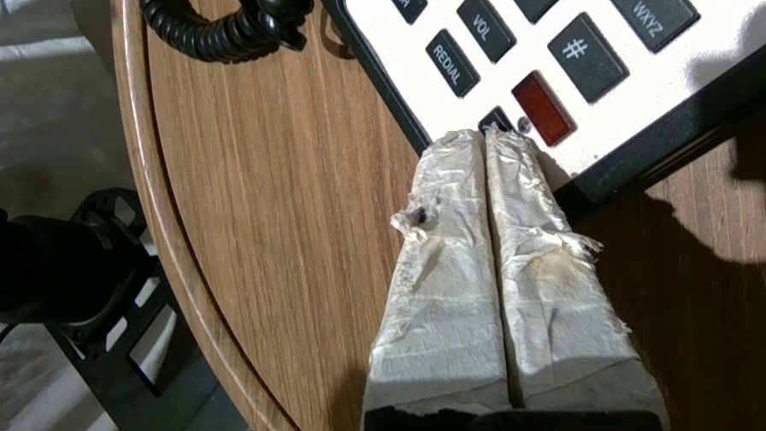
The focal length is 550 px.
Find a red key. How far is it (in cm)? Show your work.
Pixel: (543, 107)
Edges: (524, 80), (563, 139)
Span in the image = √((563 − 524)² + (139 − 80)²) = 71 px
True span ≈ 1.5 cm
Depth = focal length × true span / span in the image = 550 × 1.5 / 71 = 11.6 cm
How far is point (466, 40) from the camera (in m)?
0.123
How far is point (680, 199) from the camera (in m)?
0.138
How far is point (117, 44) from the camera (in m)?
0.262
